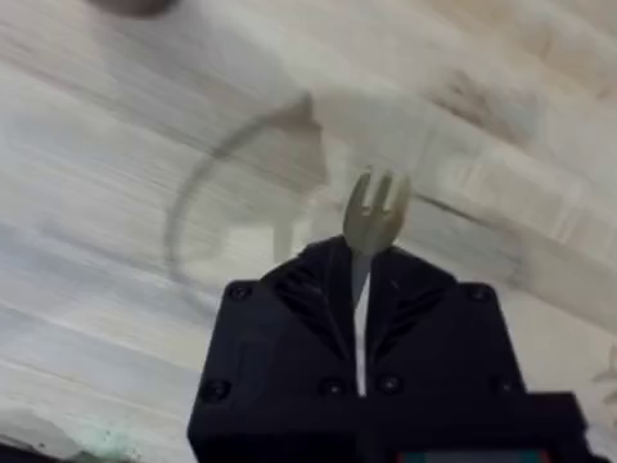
| larger camera distance point (572, 363) or point (363, 94) | point (572, 363) |
| larger camera distance point (225, 41) or point (613, 439) | point (613, 439) |
| larger camera distance point (23, 107) or point (163, 431) | point (163, 431) |
